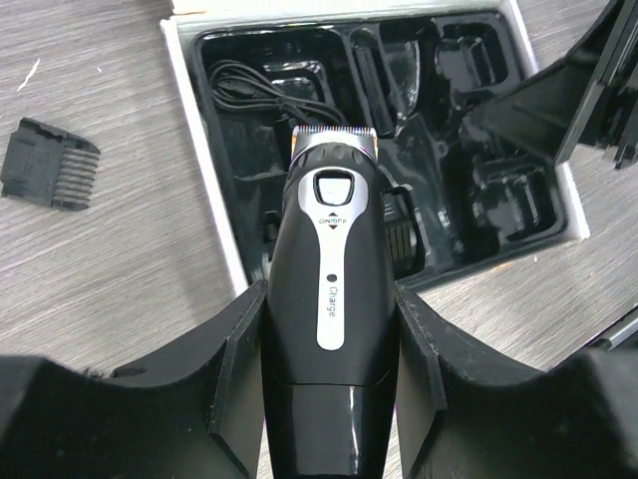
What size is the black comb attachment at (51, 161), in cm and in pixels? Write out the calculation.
Actual size ~ 5.0 cm
Edges: (40, 205), (60, 128)
Size in pixels = sqrt((60 - 40)**2 + (205 - 128)**2) = 80 px
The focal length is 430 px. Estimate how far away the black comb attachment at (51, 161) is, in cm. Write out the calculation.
Depth = focal length * actual size / size in pixels = 430 * 5.0 / 80 = 26.9 cm
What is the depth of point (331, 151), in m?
0.157
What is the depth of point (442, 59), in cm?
33.8
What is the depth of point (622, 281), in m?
0.429
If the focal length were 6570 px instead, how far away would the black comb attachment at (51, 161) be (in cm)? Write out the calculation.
Depth = focal length * actual size / size in pixels = 6570 * 5.0 / 80 = 410.6 cm
